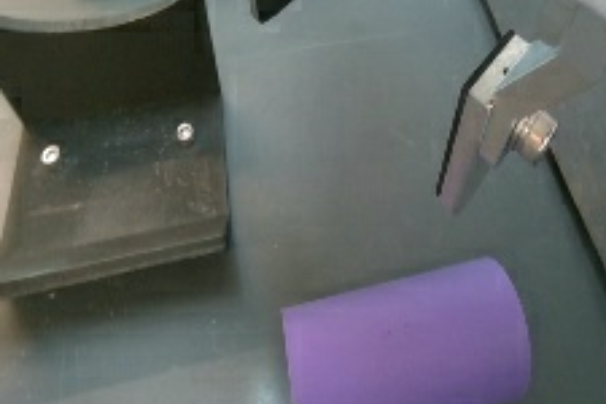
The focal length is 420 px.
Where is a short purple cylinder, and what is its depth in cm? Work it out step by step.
Pixel: (381, 364)
Endpoints: (290, 388), (526, 329)
Apparent span = sqrt((526 - 290)^2 + (388 - 329)^2) = 243 px
Physical span ≈ 9.8 cm
Depth = focal length * physical span / apparent span = 420 * 9.8 / 243 = 16.9 cm
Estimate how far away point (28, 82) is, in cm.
23.5
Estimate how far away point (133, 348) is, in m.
0.208
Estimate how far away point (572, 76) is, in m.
0.090
